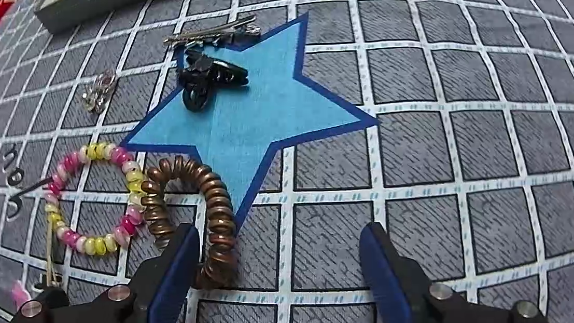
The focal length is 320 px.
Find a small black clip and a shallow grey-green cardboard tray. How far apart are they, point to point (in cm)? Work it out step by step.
Small black clip: pixel (204, 74), depth ≈ 15.6 cm
Shallow grey-green cardboard tray: pixel (63, 9), depth ≈ 21.3 cm
Difference in the image plane ≈ 17.3 cm
Depth difference = 21.3 - 15.6 = 5.7 cm
Straight-line distance = √(difference in the image plane² + depth difference²) = √(17.3² + 5.7²) = 18.2 cm
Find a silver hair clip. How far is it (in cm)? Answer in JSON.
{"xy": [95, 97], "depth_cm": 18.2}
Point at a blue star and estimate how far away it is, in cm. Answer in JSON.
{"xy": [245, 125], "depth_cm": 15.7}
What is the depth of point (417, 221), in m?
0.123
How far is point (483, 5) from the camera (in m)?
0.174
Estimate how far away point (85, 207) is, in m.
0.149
